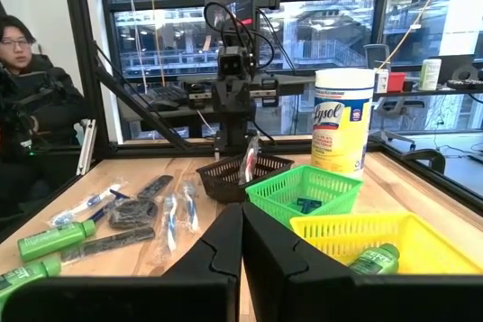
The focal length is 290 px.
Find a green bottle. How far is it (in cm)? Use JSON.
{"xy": [45, 243], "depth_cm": 40.7}
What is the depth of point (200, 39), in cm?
336.0
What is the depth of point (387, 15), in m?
3.267
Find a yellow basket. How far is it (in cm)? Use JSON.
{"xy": [346, 234], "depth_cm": 36.3}
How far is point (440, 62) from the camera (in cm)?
234.1
